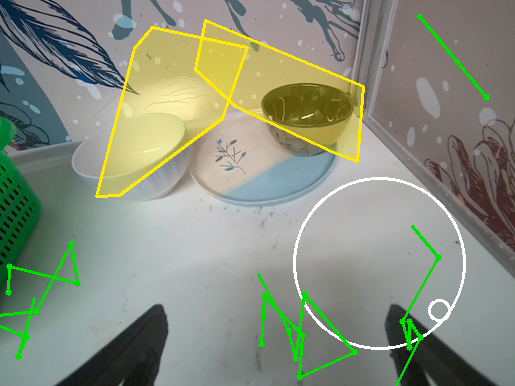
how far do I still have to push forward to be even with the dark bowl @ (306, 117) ~0.268 meters.
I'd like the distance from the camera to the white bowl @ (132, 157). ~0.297 meters.
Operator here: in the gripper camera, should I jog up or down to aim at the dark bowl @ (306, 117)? Up.
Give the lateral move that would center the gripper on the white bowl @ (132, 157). Left by 0.196 meters.
